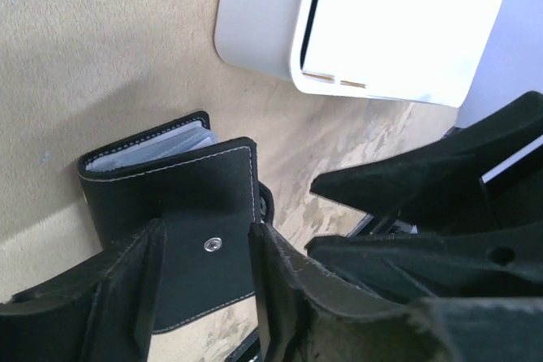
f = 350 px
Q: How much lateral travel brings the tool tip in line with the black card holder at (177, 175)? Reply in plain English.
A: My estimate is 0.012 metres left.
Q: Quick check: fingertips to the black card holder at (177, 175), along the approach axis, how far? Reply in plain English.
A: Around 0.014 metres forward.
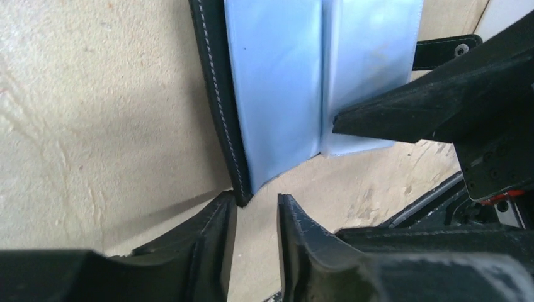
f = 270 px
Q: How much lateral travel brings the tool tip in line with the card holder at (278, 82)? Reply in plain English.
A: My estimate is 0.011 metres right.
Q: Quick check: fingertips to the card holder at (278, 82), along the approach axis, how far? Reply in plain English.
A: Around 0.036 metres forward.
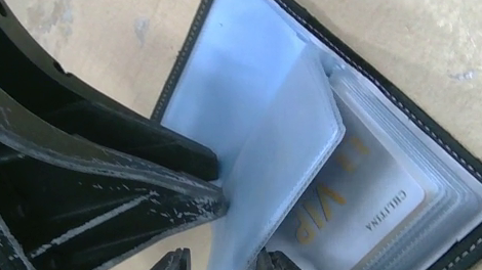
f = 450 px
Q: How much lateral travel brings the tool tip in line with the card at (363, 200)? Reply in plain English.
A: My estimate is 0.047 metres right.
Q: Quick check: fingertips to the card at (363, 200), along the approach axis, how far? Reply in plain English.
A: Around 0.016 metres forward.
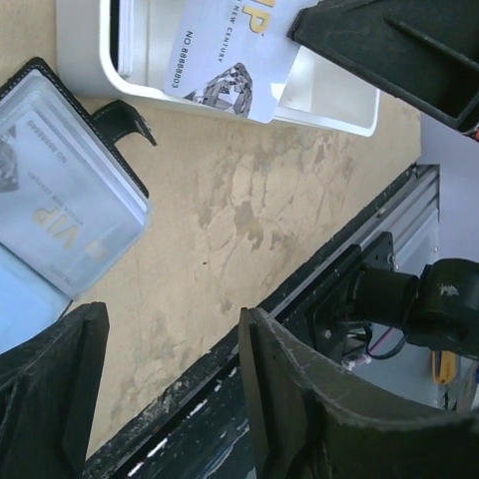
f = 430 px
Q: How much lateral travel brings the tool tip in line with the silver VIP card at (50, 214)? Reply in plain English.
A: My estimate is 0.063 metres left.
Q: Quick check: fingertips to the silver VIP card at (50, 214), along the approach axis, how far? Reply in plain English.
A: Around 0.070 metres forward.
